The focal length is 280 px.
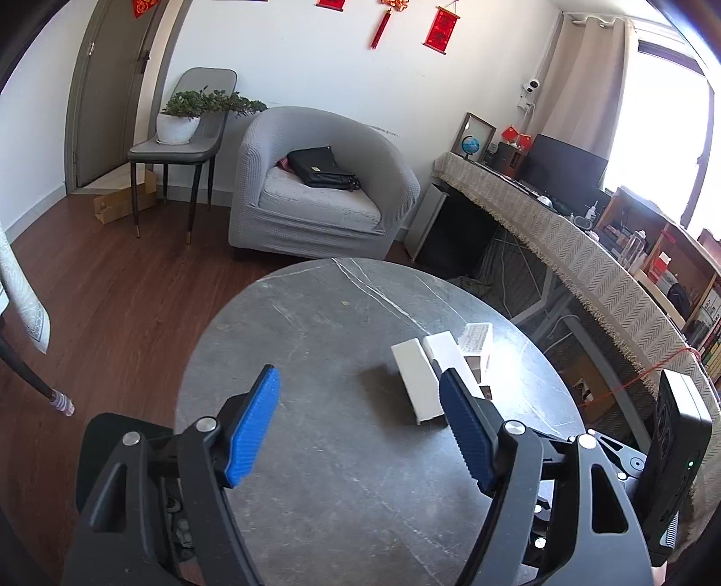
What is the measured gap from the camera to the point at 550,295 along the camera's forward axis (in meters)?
1.041

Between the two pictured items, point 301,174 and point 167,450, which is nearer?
point 167,450

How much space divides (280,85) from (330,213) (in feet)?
2.826

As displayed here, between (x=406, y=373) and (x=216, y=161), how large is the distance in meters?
1.576

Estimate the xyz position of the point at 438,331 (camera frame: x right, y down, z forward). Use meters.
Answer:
(0.100, 0.041, 0.333)

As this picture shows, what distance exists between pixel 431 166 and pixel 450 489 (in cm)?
173.6

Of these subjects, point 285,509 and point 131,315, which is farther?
point 131,315

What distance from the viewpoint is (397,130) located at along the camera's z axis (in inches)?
54.15

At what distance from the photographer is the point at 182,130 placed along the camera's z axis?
0.876 m

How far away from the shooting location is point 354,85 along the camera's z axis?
1.167 metres

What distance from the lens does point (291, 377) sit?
21.7cm

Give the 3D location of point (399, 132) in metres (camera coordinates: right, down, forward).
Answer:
(0.243, -0.964, 1.387)

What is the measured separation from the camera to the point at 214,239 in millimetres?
1194

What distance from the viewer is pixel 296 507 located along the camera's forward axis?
0.137 metres

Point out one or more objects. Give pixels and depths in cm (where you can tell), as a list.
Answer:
- black trash bin (104, 451)
- potted plant (185, 117): 81.8 cm
- grey armchair (316, 189): 105.2 cm
- box (415, 376): 22.2 cm
- long cloth-covered desk (563, 244): 76.4 cm

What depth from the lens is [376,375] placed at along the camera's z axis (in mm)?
249

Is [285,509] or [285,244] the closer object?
[285,509]

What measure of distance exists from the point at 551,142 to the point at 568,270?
3.362 ft
